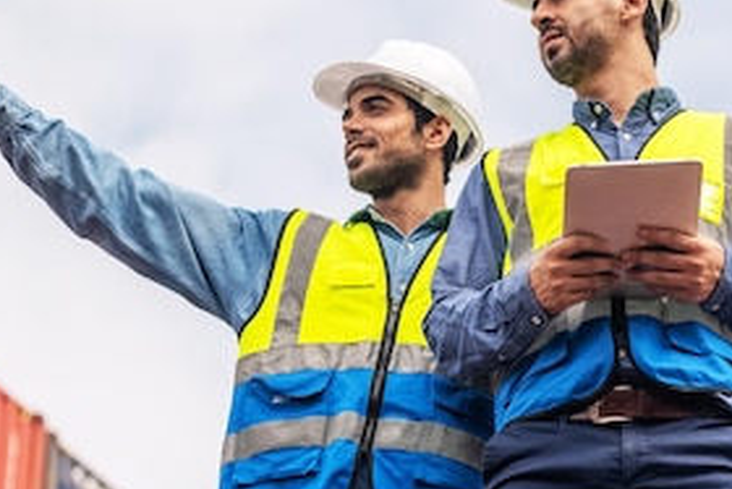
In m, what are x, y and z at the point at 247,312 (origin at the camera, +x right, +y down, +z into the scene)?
(-0.28, 0.16, 5.44)

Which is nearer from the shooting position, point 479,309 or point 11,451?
point 479,309

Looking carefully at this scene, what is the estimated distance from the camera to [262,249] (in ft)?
18.2

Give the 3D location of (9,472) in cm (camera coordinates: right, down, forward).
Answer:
(-362, 231, 2347)

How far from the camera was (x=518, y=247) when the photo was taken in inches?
190

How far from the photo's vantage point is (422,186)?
570 centimetres

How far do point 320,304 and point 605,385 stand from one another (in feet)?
3.55

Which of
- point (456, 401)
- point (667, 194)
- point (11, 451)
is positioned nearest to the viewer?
point (667, 194)

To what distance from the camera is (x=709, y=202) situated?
4723mm

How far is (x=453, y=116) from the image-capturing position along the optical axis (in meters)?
5.79

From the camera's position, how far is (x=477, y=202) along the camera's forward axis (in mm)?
4929

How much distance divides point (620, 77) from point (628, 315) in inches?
29.0

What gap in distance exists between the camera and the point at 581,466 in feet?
14.2

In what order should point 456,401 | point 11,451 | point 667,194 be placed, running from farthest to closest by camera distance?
point 11,451
point 456,401
point 667,194

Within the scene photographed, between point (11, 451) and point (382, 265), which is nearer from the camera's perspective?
point (382, 265)

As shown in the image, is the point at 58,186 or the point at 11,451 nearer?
the point at 58,186

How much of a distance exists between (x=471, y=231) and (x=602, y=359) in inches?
21.4

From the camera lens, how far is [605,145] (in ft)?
16.1

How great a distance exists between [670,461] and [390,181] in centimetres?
154

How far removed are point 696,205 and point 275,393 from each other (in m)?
1.26

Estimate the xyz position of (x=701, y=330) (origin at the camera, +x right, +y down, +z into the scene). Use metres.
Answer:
(0.67, 0.17, 4.51)

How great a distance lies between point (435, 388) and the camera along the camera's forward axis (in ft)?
16.7

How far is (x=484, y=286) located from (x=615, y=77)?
0.62 meters
